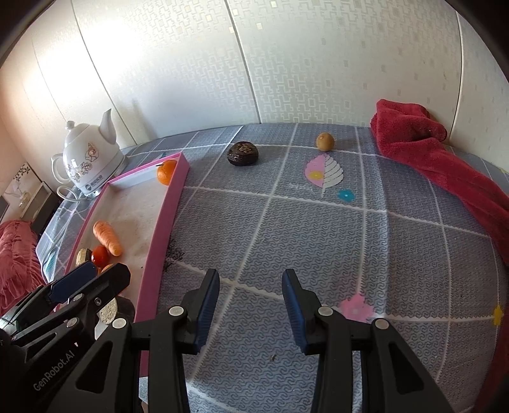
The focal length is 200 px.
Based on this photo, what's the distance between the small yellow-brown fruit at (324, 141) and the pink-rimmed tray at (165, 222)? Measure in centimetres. approximately 22.3cm
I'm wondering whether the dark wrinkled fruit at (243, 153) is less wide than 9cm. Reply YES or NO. YES
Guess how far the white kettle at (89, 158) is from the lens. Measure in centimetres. approximately 29.8cm
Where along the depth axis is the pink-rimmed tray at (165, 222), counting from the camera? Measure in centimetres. approximately 20.7cm
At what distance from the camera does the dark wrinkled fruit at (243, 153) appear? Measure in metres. approximately 0.246m
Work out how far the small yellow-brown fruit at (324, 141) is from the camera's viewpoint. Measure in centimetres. approximately 23.0cm
